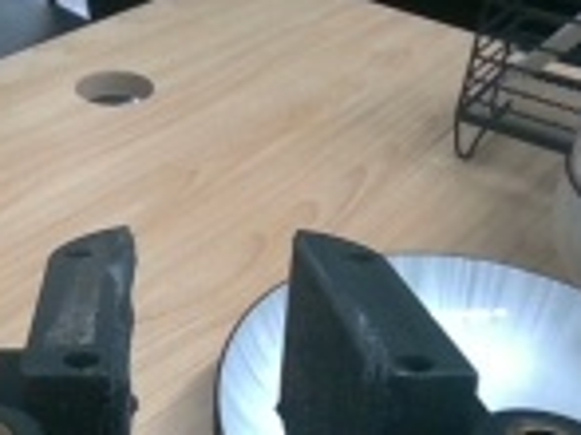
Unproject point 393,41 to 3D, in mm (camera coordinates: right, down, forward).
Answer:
(69, -124, 647)

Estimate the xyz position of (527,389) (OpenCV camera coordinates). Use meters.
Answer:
(0.088, 0.066, 0.343)

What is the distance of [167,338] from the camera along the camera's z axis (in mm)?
358

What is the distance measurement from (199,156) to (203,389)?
0.594 feet

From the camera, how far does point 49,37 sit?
41.68 inches

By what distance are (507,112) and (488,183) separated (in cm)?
7.6

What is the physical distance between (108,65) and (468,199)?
0.819 feet

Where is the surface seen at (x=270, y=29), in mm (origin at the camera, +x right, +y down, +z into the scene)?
(-18, -136, 643)

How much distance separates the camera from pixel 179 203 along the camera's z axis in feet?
1.450

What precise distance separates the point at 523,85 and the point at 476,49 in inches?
3.30

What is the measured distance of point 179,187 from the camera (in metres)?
0.456

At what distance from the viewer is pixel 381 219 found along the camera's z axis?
0.452 meters

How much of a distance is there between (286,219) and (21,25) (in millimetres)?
765

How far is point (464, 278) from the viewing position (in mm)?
360

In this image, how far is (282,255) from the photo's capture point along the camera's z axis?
416mm

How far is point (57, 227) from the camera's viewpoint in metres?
0.414

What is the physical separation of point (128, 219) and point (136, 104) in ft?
0.409

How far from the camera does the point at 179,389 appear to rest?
1.096 ft
